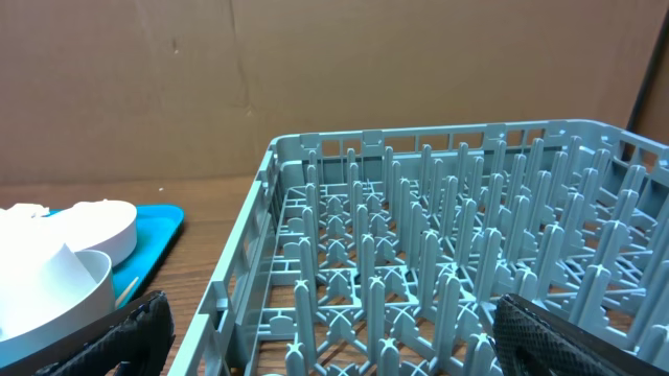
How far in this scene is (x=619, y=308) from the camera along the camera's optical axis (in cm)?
30.4

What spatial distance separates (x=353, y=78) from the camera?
567 millimetres

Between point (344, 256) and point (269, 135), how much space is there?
11.93 inches

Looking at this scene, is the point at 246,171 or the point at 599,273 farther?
the point at 246,171

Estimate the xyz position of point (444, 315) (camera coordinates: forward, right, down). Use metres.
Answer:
(0.251, 0.084, 0.096)

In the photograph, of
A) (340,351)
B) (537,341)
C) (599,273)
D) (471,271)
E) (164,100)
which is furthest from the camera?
(164,100)

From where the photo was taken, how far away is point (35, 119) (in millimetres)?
577

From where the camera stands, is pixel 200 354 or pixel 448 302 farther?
pixel 448 302

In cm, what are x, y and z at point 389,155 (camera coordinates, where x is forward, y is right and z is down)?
(48.9, 8.3, -4.5)

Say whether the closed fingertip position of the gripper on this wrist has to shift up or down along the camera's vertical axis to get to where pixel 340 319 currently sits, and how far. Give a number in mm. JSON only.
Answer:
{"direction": "down", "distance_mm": 80}

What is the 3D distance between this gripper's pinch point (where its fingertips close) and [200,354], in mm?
132

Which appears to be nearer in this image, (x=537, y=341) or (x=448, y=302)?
(x=537, y=341)

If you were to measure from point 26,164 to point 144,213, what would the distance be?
0.994 feet

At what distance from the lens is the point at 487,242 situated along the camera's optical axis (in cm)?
29.0

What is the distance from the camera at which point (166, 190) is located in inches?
23.41

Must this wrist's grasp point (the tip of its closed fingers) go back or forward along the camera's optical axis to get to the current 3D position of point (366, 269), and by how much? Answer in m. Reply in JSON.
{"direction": "forward", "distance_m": 0.192}

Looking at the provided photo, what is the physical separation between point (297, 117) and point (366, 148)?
0.152 meters

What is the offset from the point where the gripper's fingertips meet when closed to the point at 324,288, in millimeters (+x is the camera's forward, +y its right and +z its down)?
(260, -7, 72)

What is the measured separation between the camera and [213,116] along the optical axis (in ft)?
1.915

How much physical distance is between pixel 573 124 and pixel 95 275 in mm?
639

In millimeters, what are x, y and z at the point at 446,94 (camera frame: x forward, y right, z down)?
(583, 199, -159)

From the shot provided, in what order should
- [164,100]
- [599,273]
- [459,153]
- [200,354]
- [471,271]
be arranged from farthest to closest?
[164,100] > [459,153] > [471,271] > [599,273] > [200,354]

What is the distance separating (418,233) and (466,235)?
0.050 meters

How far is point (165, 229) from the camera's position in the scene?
1.540ft

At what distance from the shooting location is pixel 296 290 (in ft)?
0.792

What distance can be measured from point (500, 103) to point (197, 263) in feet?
1.805

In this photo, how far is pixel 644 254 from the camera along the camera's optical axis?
355 mm
